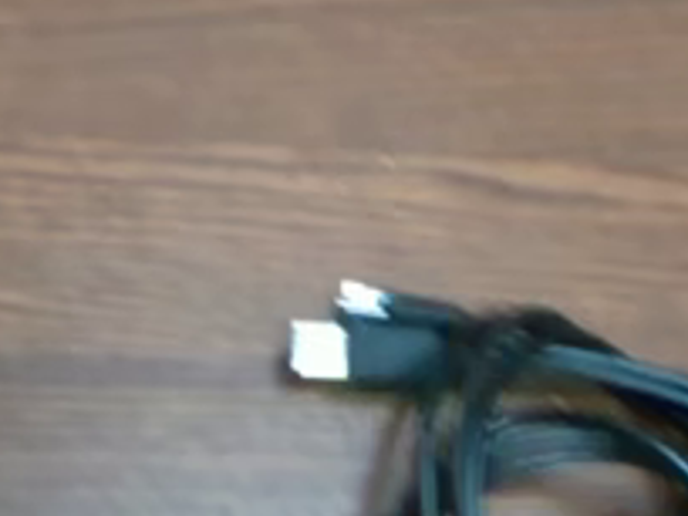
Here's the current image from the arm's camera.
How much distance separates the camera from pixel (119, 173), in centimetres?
31.8 centimetres, roughly.

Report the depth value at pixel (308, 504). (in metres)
Its depth is about 0.278 metres.

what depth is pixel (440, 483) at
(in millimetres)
I'd estimate 276 millimetres.

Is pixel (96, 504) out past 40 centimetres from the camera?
no

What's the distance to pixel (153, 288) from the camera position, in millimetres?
Estimated at 300 millimetres.

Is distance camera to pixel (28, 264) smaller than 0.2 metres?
no

